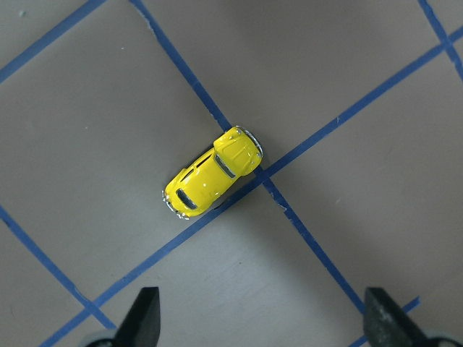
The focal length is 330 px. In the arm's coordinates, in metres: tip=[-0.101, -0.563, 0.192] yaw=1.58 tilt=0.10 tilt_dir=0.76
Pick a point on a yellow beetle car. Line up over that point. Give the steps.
Yellow beetle car: at (235, 155)
Where the gripper would land: (232, 196)
Gap right in the picture: about 0.001 m
Gap up in the picture: about 0.047 m
Picture right, in the arm's axes = (cos(yaw), sin(yaw)) = (cos(1.58), sin(1.58)) = (-0.009, 1.000)
Picture up, in the arm's axes = (-sin(yaw), cos(yaw)) = (-1.000, -0.009)
Move = gap right * picture right + gap up * picture up = 0.001 * (-0.009, 1.000) + 0.047 * (-1.000, -0.009) = (-0.047, 0.001) m
Target = tip + move = (-0.101, -0.563) + (-0.047, 0.001) = (-0.148, -0.562) m
Distance to move = sqrt((-0.047)^2 + 0.001^2) = 0.047 m
Lined up already (within 0.02 m)? 0.047 >= 0.02, so no
